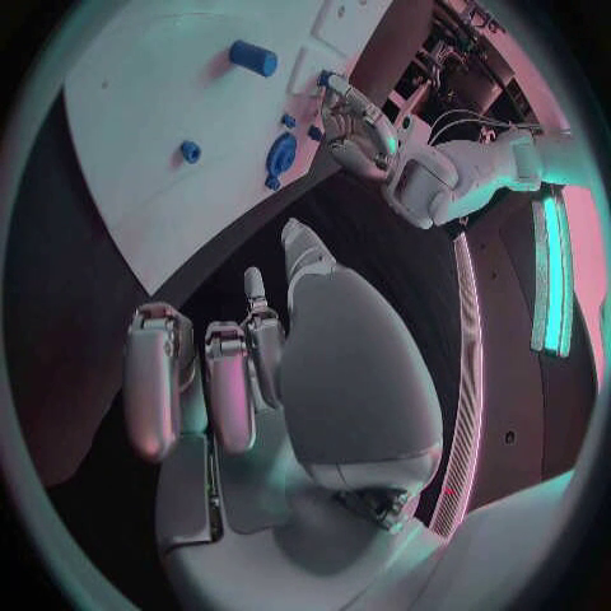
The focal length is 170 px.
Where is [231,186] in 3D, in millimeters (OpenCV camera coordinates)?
(-89, -124, 193)

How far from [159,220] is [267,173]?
0.183 metres

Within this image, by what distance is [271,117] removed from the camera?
161 mm

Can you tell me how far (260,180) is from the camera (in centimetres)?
24.3

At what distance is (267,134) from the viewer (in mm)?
179

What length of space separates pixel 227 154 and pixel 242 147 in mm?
23

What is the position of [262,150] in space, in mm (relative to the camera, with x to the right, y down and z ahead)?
(-50, -169, 196)

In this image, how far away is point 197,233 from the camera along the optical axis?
0.195m

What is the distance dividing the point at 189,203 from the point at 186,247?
2.25 inches

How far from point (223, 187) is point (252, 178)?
0.059 meters

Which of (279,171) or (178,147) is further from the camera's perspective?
(279,171)

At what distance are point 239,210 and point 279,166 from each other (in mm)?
85

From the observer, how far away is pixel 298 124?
0.699 ft

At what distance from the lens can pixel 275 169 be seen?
238 mm

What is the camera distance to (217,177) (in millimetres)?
160

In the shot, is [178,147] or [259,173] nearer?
[178,147]

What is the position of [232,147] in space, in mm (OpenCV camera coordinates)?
(-72, -136, 147)

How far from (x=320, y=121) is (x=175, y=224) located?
279 millimetres

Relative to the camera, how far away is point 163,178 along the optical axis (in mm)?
99

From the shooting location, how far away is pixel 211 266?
29.7cm
